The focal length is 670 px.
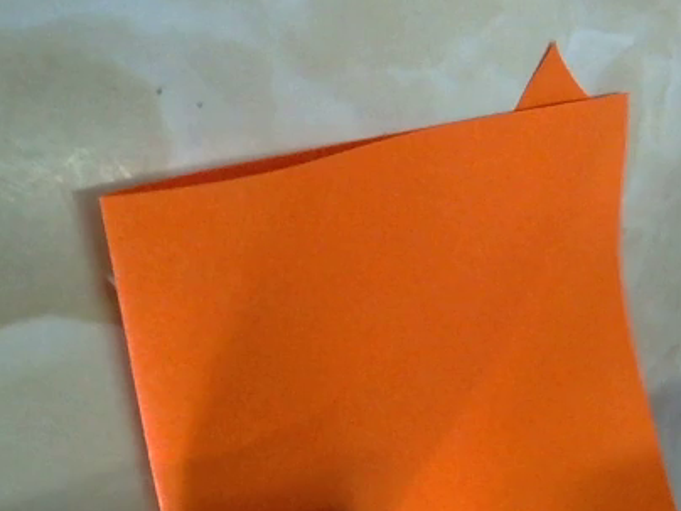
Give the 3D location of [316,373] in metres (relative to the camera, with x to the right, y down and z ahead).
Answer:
(-0.003, 0.014, 0.080)

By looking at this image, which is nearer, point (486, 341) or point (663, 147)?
point (486, 341)

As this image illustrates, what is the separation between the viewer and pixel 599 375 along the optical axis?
0.13m

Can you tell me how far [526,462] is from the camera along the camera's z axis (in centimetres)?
11.4

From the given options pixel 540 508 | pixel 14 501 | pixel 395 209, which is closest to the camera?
pixel 14 501

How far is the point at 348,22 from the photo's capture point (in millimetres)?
78

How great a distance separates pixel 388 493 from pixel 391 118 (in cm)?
5.1

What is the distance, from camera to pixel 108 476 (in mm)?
66

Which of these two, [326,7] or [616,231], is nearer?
[326,7]

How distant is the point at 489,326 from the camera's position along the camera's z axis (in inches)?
3.97

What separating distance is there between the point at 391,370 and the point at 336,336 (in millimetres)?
12

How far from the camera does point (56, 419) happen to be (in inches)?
2.44

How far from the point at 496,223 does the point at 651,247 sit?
6.0 centimetres

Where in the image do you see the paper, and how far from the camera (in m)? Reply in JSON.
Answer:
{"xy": [381, 344], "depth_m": 0.086}

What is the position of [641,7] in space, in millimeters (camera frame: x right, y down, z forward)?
(53, -44, 120)

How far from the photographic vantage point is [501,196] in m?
0.10

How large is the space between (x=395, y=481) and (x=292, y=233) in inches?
1.62

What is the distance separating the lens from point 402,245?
86mm
